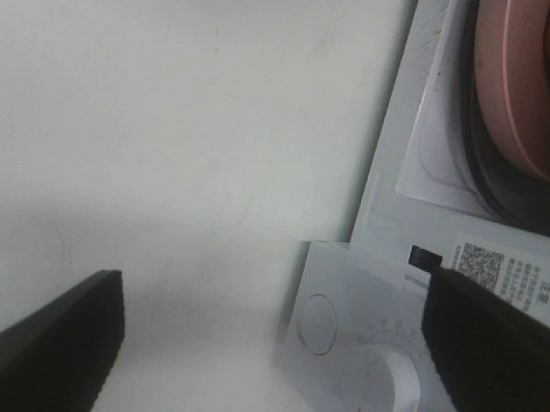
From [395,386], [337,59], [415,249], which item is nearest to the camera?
[395,386]

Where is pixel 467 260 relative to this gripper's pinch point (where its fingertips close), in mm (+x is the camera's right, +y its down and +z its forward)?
(91, 2, 83)

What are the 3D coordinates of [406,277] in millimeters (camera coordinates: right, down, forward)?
(71, 48, 232)

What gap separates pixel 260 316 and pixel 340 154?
0.131 meters

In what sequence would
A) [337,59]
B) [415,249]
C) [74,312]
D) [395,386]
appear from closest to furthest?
[74,312]
[395,386]
[415,249]
[337,59]

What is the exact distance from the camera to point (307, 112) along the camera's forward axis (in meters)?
0.297

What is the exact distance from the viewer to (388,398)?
20.4 centimetres

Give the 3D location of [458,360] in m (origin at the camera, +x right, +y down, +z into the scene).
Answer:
(0.044, 0.041, 0.103)

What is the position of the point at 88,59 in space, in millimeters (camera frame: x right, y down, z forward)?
(-97, -67, 225)

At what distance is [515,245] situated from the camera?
0.609 feet

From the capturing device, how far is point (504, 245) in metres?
0.190

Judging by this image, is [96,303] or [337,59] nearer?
[96,303]

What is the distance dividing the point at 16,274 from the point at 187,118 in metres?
0.124

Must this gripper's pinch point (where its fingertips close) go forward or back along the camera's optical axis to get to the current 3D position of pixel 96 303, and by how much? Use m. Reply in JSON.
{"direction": "back", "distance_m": 0.019}

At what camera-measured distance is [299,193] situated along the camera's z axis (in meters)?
0.306

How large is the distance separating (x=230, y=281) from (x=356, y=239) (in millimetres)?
89

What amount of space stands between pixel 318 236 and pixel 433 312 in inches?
8.10

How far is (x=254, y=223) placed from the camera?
0.293 meters

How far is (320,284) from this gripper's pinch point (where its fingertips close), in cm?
17.6

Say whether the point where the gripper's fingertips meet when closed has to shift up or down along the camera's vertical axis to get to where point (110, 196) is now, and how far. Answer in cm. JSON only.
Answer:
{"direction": "up", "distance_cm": 2.7}

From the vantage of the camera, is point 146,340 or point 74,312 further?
point 146,340

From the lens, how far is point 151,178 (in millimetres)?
252

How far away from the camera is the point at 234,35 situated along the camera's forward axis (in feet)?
0.857

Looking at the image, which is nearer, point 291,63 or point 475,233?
point 475,233

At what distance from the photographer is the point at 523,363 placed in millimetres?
79

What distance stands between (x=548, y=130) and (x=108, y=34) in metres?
0.310

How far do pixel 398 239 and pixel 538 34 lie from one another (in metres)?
0.193
